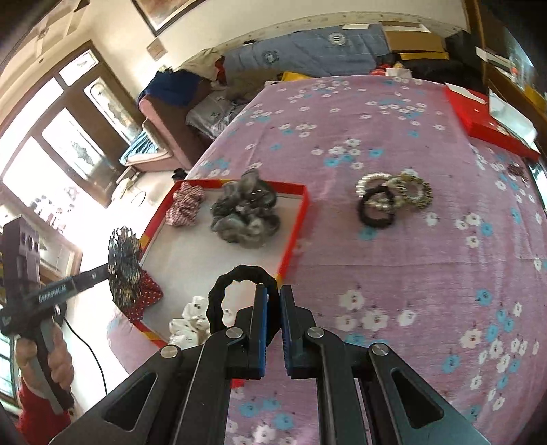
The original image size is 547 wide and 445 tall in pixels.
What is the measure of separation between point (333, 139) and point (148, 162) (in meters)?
2.51

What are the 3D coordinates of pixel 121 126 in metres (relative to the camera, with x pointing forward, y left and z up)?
(2.479, 2.467, 1.814)

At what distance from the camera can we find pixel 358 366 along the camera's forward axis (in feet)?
0.21

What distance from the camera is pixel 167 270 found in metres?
0.30

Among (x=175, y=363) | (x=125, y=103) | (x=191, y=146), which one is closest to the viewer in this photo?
(x=175, y=363)

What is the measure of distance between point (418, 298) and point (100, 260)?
2829 mm

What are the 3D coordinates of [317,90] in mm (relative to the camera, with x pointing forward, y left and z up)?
(484, -135, 417)

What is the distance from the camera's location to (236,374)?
0.219 feet

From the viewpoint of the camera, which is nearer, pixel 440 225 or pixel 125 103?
pixel 440 225

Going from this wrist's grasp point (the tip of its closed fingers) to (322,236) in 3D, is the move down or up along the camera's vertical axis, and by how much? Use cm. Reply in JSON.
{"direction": "up", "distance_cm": 3.7}

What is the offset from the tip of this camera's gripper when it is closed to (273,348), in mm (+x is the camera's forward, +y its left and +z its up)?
(76, -3, -85)

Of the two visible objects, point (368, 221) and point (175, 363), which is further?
point (368, 221)

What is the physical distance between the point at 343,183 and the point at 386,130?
16.9 cm

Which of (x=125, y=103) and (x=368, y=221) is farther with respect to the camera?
(x=125, y=103)

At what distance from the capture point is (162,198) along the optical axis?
1970 millimetres

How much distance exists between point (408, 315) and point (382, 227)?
11.0 cm

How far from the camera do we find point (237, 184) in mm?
270

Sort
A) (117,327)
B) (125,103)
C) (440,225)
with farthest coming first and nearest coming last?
(125,103) > (117,327) > (440,225)

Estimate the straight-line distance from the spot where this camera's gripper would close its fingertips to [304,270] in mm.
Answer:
119

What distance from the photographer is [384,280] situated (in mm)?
202

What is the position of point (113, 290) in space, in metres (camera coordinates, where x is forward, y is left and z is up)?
(0.183, 0.177, -0.061)

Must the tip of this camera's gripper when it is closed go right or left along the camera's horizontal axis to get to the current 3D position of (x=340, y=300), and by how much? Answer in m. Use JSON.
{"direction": "right", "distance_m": 0.074}

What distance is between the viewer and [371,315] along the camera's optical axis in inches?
7.44

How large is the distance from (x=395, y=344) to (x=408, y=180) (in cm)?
20.9

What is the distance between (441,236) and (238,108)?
1647 mm

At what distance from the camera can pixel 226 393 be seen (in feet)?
0.17

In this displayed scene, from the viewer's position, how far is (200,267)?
11.21 inches
